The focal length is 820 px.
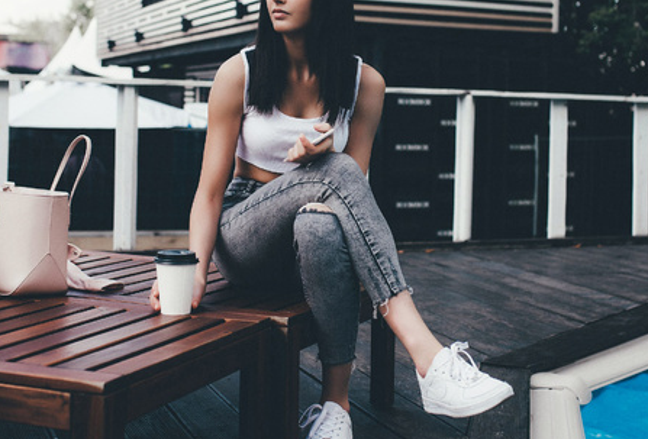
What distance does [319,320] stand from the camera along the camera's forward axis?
186 centimetres

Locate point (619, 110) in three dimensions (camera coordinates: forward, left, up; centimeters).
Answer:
(767, -272, 100)

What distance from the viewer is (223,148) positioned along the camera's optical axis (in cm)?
203

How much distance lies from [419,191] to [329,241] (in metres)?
7.01

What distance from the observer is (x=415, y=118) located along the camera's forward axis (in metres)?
8.52

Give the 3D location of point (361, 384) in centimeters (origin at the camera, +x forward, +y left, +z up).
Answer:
(249, -11, -49)

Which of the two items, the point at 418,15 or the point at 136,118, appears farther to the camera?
the point at 418,15

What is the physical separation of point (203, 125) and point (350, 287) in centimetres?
564

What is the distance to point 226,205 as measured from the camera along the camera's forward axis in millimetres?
2136

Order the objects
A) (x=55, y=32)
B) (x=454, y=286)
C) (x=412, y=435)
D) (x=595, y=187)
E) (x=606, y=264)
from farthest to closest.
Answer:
(x=55, y=32) → (x=595, y=187) → (x=606, y=264) → (x=454, y=286) → (x=412, y=435)

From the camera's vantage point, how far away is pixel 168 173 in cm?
522

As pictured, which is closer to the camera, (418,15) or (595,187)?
(595,187)

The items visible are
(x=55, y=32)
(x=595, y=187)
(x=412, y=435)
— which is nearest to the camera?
(x=412, y=435)

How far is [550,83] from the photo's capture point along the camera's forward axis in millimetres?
11331

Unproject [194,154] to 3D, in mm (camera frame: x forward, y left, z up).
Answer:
(5401, 859, 434)

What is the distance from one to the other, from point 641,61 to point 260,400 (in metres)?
11.0

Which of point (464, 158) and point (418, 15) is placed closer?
point (464, 158)

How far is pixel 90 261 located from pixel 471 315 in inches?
64.8

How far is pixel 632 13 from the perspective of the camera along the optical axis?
34.0 feet

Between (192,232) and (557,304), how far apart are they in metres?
2.18

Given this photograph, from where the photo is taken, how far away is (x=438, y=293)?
384 centimetres

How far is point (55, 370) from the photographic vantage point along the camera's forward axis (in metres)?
1.25

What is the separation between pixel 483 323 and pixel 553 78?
29.0 feet
